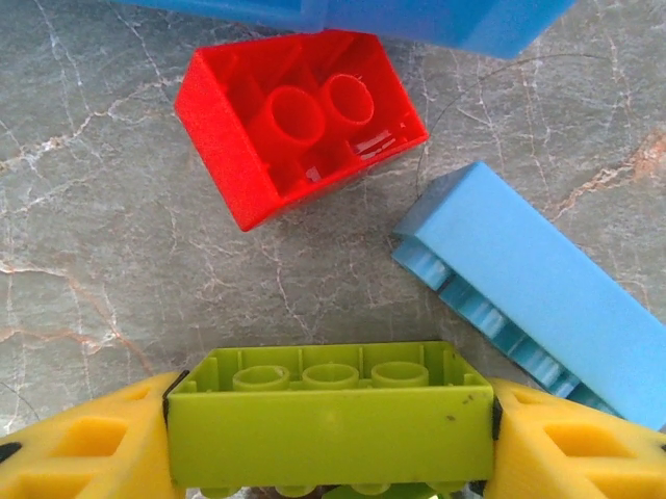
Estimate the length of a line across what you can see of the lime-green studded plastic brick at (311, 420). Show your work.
Physical span ≈ 5.8 cm
Opposite edges: (167, 425), (491, 415)
Span in the image = sqrt((491 - 167)^2 + (425 - 415)^2) = 324 px
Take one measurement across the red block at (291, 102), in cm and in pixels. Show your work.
Physical span ≈ 3.2 cm
Opposite edges: (259, 40), (335, 186)
Span in the image = sqrt((335 - 259)^2 + (186 - 40)^2) = 165 px
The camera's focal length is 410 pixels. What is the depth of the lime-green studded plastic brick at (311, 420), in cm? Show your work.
Depth = focal length * physical span / span in the image = 410 * 5.8 / 324 = 7.3 cm
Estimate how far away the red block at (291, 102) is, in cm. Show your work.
Depth = focal length * physical span / span in the image = 410 * 3.2 / 165 = 8.0 cm
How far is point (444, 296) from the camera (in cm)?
8.6
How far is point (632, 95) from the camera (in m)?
0.108
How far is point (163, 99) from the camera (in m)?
0.106
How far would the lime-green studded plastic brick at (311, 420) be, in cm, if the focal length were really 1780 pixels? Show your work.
Depth = focal length * physical span / span in the image = 1780 * 5.8 / 324 = 31.9 cm
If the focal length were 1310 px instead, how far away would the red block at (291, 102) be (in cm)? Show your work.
Depth = focal length * physical span / span in the image = 1310 * 3.2 / 165 = 25.4 cm
